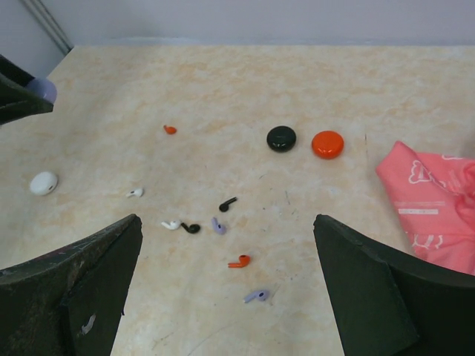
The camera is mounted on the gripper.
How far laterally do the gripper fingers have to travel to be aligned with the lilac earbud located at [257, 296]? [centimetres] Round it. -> 3 centimetres to the right or so.
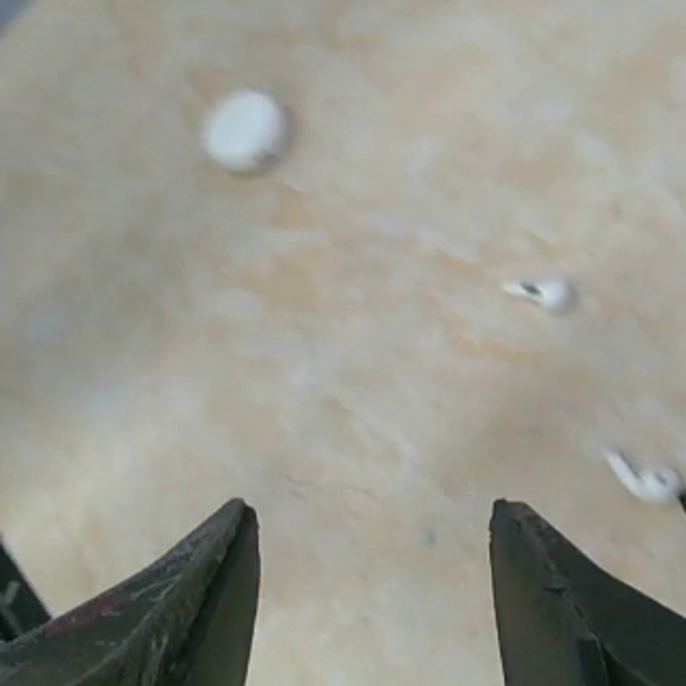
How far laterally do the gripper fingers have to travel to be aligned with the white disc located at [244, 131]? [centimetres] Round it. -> 8 centimetres to the left or so.
